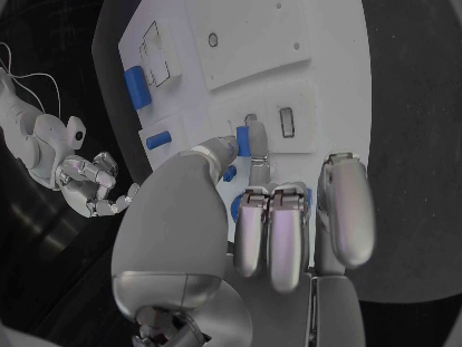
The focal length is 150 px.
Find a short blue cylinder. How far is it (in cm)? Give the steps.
Location: (134, 78)
Edge pixels: (131, 67), (143, 107)
Apparent span = √((143 - 131)² + (107 - 67)²) = 42 px
True span ≈ 6.0 cm
Depth = focal length × true span / apparent span = 150 × 6.0 / 42 = 21.4 cm
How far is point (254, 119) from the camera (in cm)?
15.0
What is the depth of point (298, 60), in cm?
10.5
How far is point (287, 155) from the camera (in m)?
0.156
